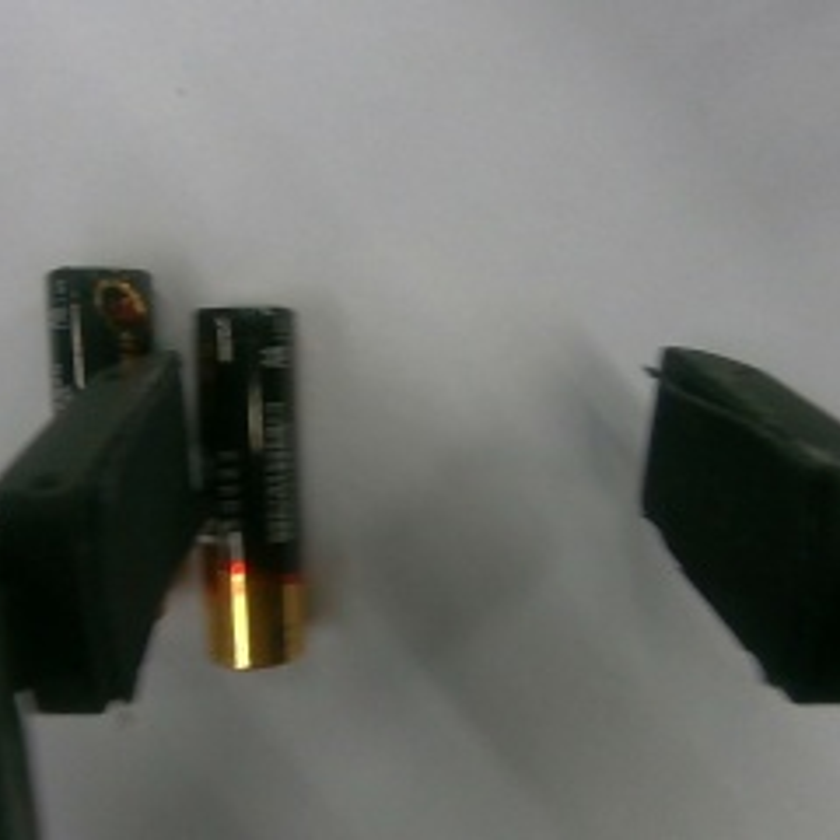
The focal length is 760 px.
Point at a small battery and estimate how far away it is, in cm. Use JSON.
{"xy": [246, 393], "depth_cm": 9.8}
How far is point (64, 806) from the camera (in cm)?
12.1
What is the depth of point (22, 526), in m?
0.06
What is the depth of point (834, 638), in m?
0.07
